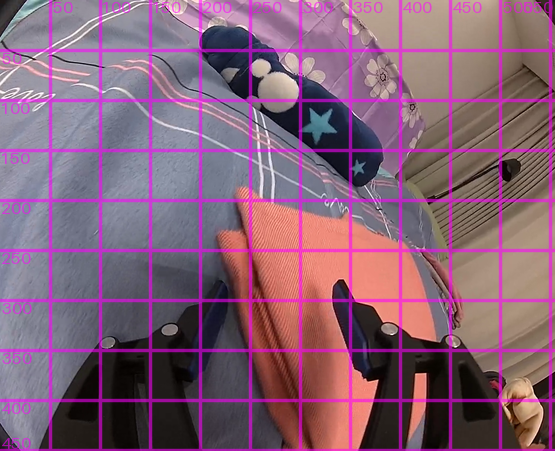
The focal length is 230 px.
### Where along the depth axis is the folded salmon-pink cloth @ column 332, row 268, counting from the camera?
17.4 cm from the camera.

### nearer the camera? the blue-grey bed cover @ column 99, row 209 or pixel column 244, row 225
the blue-grey bed cover @ column 99, row 209

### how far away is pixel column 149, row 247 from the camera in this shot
It's roughly 9.7 cm from the lens.

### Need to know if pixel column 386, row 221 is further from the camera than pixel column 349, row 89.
Nope.

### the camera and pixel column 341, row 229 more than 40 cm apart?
Nope.

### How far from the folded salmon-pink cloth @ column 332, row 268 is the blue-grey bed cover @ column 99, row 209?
About 16.2 cm apart.

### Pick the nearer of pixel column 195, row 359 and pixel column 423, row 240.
Pixel column 195, row 359 is nearer.

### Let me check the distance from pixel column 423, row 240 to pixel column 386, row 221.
Somewhere around 60.3 cm.

